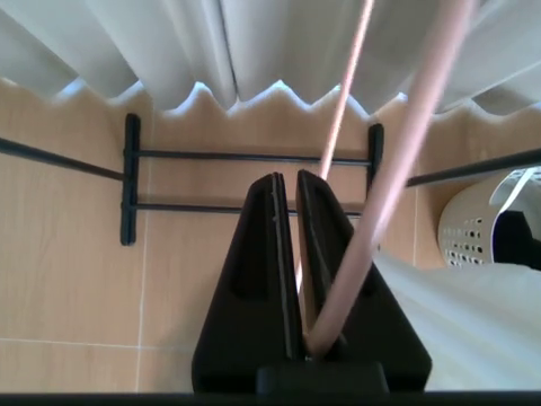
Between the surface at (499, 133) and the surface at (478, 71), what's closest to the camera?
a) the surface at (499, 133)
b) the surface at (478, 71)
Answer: b
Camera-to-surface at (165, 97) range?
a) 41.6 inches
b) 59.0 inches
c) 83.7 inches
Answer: a
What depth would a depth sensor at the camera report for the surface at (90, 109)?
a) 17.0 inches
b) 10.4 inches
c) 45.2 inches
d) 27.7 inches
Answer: c
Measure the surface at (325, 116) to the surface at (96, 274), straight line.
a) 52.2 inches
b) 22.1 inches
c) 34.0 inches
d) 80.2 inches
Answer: c
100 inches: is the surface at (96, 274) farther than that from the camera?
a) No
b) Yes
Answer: a
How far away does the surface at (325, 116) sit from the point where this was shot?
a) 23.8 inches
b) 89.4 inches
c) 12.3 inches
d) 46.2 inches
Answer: d
